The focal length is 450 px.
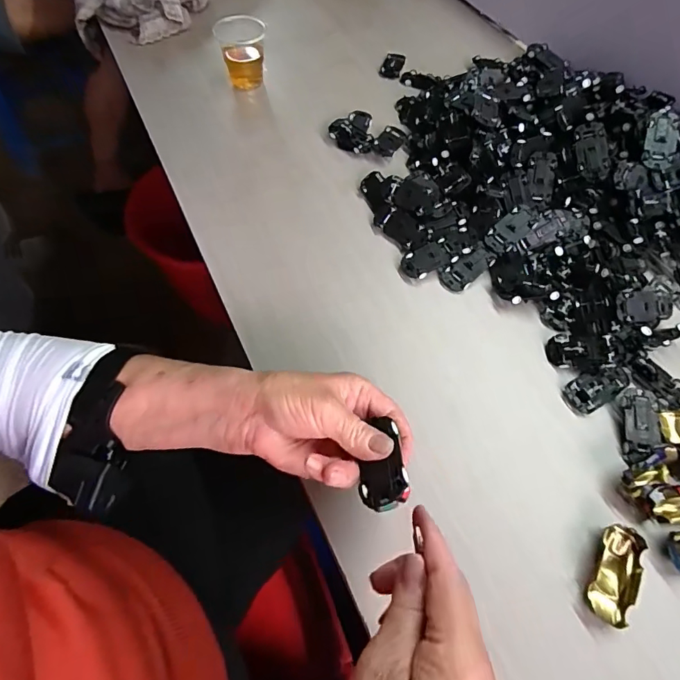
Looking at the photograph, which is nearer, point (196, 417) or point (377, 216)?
point (196, 417)

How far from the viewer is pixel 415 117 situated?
541mm

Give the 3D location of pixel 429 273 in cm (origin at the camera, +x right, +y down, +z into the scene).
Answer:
(9.4, -7.2, 46.0)

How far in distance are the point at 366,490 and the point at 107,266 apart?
1262mm

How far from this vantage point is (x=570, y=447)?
39.3 cm

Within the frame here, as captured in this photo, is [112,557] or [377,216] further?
[377,216]

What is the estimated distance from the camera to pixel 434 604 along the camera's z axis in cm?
24.2

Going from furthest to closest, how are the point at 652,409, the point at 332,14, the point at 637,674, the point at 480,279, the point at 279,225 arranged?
1. the point at 332,14
2. the point at 279,225
3. the point at 480,279
4. the point at 652,409
5. the point at 637,674

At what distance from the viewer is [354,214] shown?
0.504m

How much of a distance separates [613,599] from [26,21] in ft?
4.463

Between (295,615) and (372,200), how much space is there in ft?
1.488

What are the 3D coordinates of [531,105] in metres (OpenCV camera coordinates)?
(0.235, -0.288, 0.505)

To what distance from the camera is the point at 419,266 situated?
459mm

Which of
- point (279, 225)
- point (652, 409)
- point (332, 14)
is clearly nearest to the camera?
point (652, 409)

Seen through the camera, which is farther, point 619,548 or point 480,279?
point 480,279

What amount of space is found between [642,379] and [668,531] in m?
0.124

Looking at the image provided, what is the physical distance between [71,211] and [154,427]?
1182mm

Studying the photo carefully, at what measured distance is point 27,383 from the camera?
34.3cm

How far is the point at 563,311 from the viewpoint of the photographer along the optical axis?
43.6cm

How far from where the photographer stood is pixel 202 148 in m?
0.566

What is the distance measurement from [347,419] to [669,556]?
26.8 cm

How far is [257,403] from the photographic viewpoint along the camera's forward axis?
0.322m

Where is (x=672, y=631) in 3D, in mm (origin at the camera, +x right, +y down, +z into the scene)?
(231, 197, 333)
